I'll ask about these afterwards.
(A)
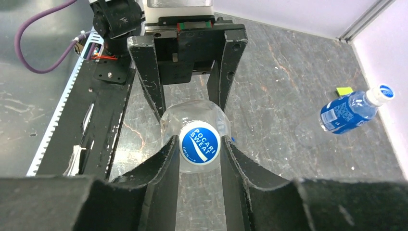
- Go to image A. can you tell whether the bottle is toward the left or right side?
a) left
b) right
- b
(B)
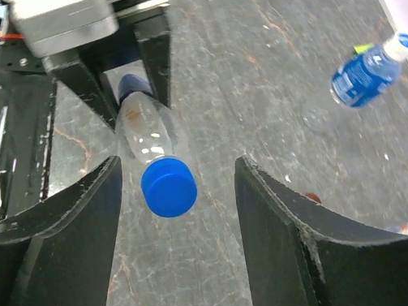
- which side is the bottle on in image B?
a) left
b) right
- b
